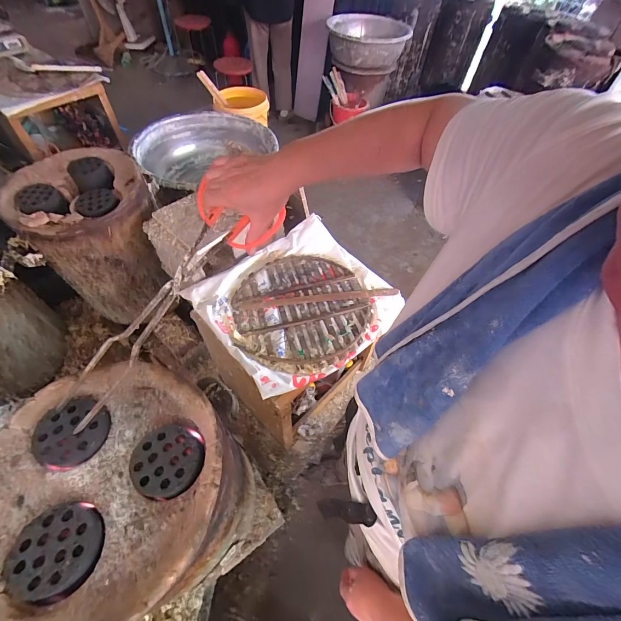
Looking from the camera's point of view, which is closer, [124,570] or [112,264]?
[124,570]

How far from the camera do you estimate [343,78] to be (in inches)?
84.46

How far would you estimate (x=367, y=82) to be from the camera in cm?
217.1

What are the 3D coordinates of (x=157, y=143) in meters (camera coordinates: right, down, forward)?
(-0.658, -0.719, 1.321)

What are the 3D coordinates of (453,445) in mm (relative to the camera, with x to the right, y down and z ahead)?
(105, 99, 224)

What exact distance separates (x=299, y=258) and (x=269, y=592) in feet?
3.586

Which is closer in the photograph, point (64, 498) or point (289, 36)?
point (64, 498)

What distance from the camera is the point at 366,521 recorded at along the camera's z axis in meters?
0.426

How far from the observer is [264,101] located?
1478 millimetres

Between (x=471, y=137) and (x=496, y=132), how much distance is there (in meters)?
0.032

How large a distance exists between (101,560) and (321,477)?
85.1 centimetres

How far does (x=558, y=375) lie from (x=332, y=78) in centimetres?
256.6

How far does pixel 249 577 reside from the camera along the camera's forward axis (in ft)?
3.325

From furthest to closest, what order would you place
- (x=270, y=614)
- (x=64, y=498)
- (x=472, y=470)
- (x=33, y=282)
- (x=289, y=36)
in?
(x=289, y=36) > (x=33, y=282) > (x=270, y=614) > (x=64, y=498) > (x=472, y=470)

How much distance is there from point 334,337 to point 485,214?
579mm

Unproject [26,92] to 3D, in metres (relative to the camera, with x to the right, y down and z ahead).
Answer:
(-1.269, -0.975, 1.369)

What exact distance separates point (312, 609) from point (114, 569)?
2.961ft

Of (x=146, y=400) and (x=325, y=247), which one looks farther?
(x=325, y=247)

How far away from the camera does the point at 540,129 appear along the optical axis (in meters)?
0.217

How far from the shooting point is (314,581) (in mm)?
1029

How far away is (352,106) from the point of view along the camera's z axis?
6.692 ft

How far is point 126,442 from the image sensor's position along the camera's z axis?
493 mm

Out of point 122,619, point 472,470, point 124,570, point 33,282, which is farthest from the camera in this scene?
point 33,282
